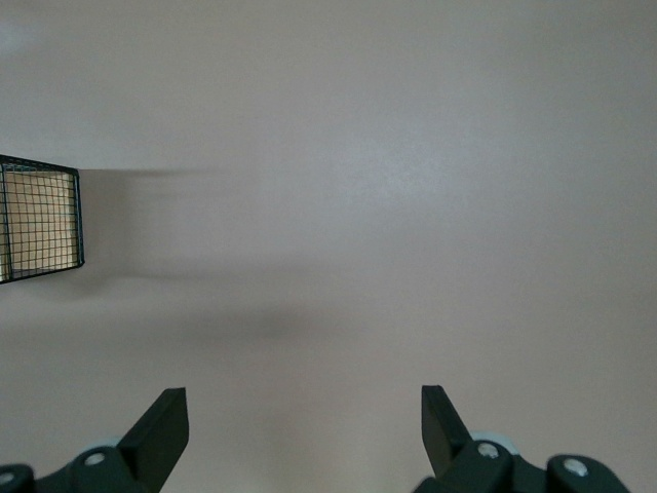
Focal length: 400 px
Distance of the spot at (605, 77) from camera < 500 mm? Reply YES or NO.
NO

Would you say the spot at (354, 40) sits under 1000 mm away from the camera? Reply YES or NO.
YES

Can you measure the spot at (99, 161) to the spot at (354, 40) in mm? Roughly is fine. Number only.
446

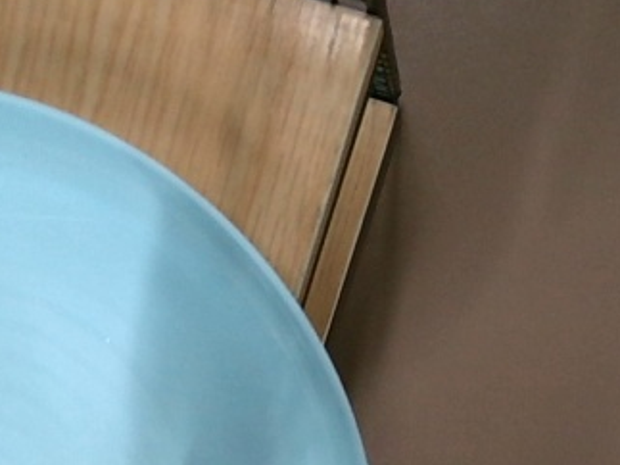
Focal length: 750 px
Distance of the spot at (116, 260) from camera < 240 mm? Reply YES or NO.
YES

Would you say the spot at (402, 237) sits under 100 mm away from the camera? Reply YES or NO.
NO

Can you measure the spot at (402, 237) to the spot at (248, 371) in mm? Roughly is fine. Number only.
172

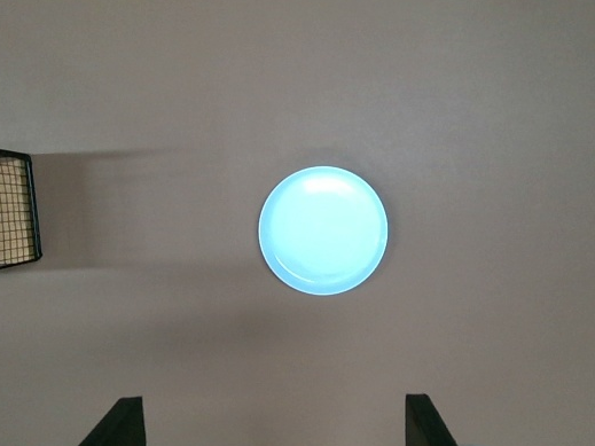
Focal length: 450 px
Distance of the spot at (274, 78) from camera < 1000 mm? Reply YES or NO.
YES

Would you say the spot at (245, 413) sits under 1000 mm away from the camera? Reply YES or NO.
YES

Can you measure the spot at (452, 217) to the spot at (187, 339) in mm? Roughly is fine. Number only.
435

